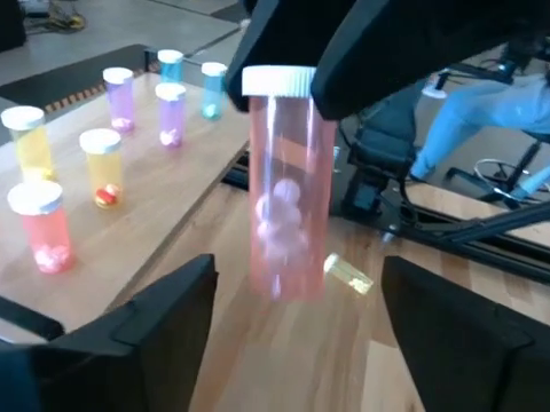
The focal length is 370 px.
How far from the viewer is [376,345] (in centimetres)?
41.6

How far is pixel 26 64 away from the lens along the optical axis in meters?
2.72

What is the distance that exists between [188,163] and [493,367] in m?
0.34

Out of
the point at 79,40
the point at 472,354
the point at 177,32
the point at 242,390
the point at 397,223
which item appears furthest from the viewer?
the point at 177,32

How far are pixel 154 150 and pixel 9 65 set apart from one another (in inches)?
120.26

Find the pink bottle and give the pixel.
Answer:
[285,188]

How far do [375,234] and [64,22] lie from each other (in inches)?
156.33

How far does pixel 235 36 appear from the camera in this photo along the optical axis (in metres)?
3.88

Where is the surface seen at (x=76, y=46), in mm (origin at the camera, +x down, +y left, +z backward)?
(-1362, 1694, -3134)

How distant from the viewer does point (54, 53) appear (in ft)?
9.71

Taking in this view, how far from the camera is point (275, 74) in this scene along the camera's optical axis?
90 millimetres

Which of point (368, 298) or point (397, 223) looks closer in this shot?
point (368, 298)

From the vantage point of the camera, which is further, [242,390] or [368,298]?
[368,298]

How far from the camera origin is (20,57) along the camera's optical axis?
2784 millimetres

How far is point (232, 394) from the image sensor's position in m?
0.35

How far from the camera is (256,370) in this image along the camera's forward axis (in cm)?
37.0

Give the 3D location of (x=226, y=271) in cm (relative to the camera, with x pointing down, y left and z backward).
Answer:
(8.2, 6.1, -46.2)

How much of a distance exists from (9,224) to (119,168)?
8.9cm
